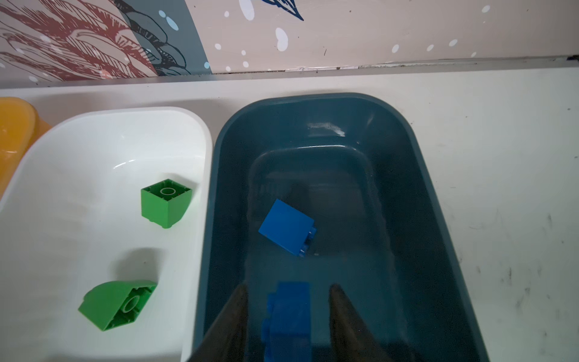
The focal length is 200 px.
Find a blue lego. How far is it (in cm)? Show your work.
Location: (288, 228)
Opposite edges: (266, 215), (309, 240)
Span in the image = √((309 - 266)² + (240 - 215)²) = 50 px
Actual span ≈ 4.1 cm
Distance from the camera = focal length · actual span / span in the image = 200 · 4.1 / 50 = 16.4 cm
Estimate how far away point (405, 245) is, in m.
0.17
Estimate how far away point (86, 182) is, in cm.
21.0
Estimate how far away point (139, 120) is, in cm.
19.3
